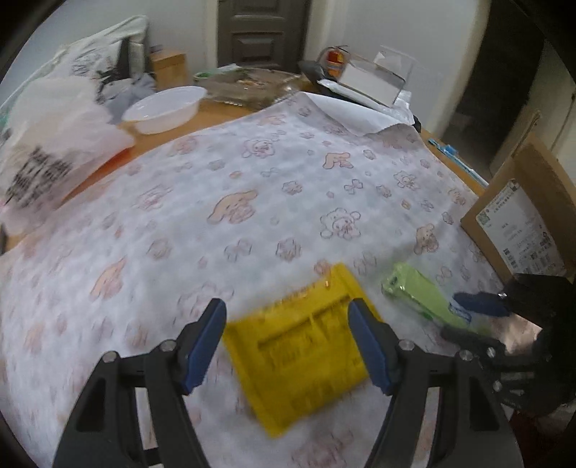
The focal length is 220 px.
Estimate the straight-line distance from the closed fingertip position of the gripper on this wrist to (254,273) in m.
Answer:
0.038

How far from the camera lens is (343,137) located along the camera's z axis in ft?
0.919

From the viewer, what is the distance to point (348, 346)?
0.386 feet

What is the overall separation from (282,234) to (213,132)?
7.19 inches

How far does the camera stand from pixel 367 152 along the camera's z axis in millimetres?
265

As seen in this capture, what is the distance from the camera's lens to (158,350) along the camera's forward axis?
0.069 metres

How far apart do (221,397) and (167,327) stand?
0.059 metres

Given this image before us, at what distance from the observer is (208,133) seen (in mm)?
252

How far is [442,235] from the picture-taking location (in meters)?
0.198

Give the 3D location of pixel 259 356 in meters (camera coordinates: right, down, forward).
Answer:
(-0.016, 0.063, 0.112)

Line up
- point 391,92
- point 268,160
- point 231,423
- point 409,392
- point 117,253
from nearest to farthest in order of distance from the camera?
point 409,392 < point 231,423 < point 117,253 < point 268,160 < point 391,92

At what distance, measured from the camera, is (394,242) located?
0.185 meters

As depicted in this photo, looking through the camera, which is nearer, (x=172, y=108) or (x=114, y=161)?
(x=114, y=161)

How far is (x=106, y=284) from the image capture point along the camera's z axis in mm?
134

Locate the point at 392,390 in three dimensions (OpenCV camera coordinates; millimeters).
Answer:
(37, 52, 59)

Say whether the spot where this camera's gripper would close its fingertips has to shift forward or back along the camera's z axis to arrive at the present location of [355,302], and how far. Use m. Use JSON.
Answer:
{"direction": "back", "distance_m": 0.021}

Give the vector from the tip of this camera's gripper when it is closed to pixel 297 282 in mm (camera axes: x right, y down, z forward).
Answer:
(8, -7, 26)

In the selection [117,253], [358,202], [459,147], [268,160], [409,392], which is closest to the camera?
[409,392]

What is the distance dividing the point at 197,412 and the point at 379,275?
166 millimetres

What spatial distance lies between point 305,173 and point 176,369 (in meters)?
0.208

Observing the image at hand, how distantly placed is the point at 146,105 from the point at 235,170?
0.244m

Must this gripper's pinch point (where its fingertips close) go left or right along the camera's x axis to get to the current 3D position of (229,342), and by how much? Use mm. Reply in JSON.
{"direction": "left", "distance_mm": 33}

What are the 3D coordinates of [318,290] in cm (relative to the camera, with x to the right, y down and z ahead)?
(2.0, 3.0, 13.8)

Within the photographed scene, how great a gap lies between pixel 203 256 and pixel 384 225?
0.162 metres

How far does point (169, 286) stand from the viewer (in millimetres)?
143

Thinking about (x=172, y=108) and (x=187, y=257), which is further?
(x=172, y=108)

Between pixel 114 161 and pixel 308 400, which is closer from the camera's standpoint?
pixel 308 400
